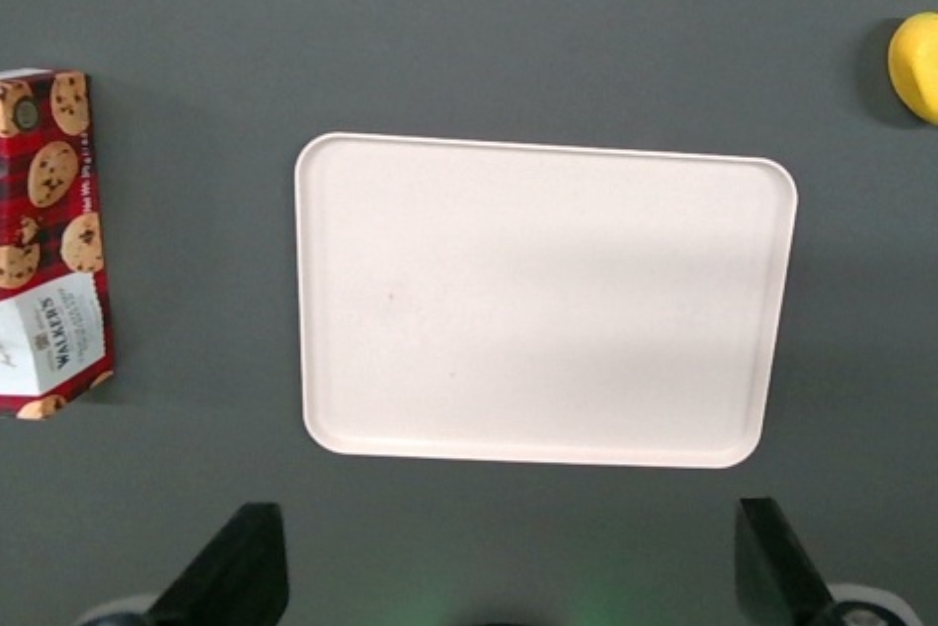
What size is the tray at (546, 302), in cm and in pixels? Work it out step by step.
Physical size ≈ 34.4 cm
Opposite edges: (300, 291), (779, 320)
Size in the image = √((779 − 300)² + (320 − 291)²) = 480 px
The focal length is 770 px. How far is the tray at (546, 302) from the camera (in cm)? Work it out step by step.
Distance = focal length × physical size ÷ size in the image = 770 × 34.4 ÷ 480 = 55.2 cm
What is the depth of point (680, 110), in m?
0.516
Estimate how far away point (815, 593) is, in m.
0.114
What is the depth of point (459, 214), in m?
0.530
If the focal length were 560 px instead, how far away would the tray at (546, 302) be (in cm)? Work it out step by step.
Distance = focal length × physical size ÷ size in the image = 560 × 34.4 ÷ 480 = 40.1 cm
